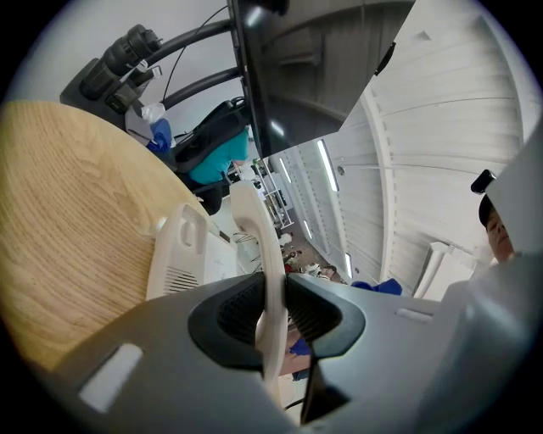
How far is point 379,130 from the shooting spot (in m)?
1.320

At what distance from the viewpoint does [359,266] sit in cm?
360.2

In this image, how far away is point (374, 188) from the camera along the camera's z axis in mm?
2079

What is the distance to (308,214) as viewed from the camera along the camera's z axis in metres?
4.731

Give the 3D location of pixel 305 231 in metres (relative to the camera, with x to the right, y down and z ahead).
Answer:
(1.275, 0.785, 4.905)

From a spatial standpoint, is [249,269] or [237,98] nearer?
[237,98]

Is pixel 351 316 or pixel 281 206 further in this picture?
pixel 281 206

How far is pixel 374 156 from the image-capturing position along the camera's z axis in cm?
177.0

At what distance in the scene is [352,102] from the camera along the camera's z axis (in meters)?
0.594

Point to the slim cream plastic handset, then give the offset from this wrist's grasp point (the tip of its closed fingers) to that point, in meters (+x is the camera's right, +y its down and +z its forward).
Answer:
(272, 268), offset (-0.008, -0.008, -0.012)

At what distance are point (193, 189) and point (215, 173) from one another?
245 mm

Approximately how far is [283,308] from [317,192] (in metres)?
4.513

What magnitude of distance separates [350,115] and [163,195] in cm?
278.8

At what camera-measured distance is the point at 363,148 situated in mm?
1911

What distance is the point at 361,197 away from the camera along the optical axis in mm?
2520

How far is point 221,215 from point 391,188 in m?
3.213

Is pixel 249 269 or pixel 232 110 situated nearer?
pixel 232 110

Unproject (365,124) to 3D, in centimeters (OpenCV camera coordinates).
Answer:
(151.9, -145.6, 160.0)
